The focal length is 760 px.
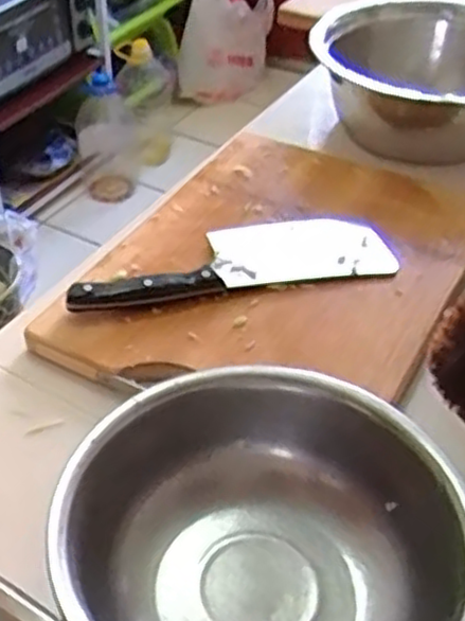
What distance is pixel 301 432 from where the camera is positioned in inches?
19.14

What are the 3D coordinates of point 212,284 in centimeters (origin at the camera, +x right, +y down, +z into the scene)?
(-1.7, -2.1, 62.2)

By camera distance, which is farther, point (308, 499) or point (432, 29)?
point (432, 29)

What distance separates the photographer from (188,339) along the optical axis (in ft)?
1.939

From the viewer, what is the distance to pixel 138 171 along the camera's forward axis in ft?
7.556

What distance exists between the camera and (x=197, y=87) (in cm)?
243.1

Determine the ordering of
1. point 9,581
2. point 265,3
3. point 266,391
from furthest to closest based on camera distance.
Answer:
point 265,3
point 266,391
point 9,581

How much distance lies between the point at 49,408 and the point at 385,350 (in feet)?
0.850

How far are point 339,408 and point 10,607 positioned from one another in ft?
0.769

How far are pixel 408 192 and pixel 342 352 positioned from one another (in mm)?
245

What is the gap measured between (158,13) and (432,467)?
7.985 ft

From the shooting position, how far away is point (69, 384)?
1.866ft

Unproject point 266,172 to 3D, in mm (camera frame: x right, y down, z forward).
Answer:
(33, -140, 789)

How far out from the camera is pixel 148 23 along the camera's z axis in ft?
8.338

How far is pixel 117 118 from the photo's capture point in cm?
212.0

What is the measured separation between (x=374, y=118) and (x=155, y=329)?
401 millimetres

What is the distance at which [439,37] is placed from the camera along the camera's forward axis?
94.9 centimetres

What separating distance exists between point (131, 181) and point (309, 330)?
1.689 meters

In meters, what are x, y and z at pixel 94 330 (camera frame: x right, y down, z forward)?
(-0.108, 0.016, 0.585)

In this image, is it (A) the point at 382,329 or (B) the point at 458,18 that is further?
(B) the point at 458,18

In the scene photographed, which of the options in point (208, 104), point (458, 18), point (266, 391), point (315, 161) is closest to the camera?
point (266, 391)

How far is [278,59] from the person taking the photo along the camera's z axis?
271.4 cm
